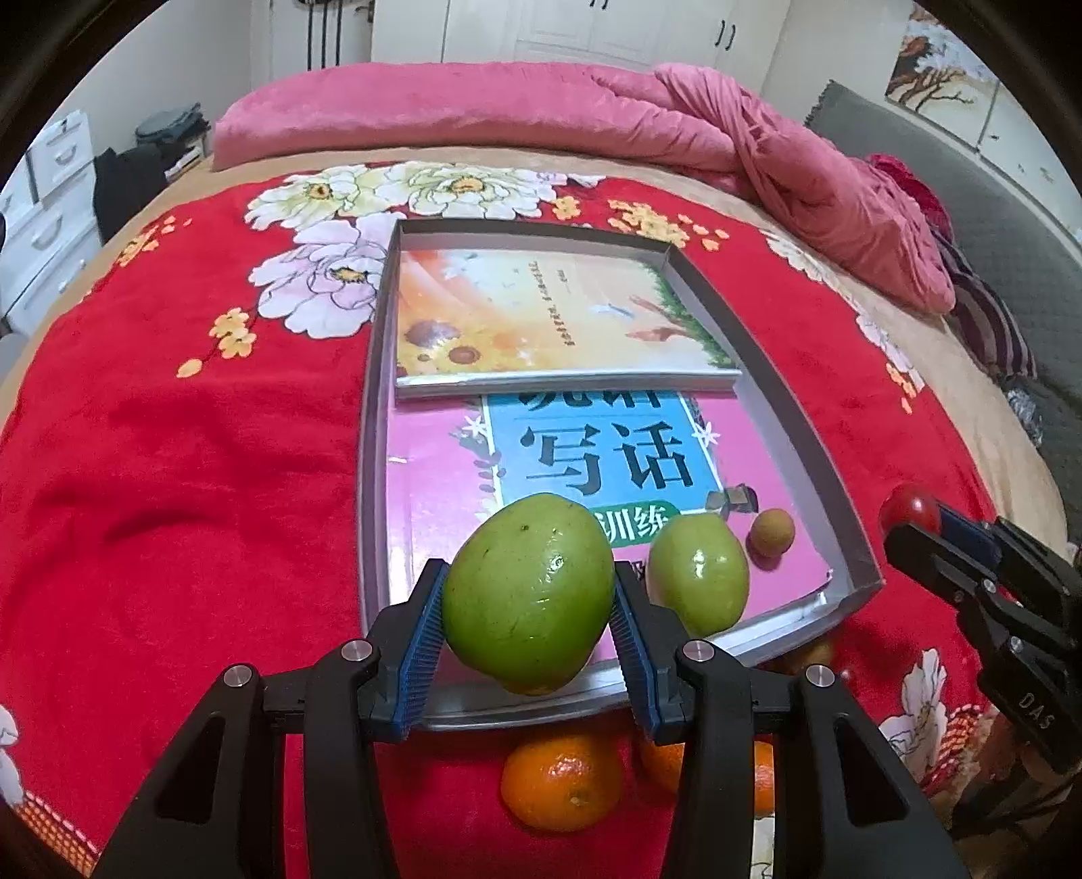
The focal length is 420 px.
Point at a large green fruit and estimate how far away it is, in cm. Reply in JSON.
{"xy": [527, 590], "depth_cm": 9.0}
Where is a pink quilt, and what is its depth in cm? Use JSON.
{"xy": [681, 117], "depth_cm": 52.0}
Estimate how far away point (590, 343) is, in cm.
22.9
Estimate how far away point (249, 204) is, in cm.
28.1
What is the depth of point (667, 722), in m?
0.06
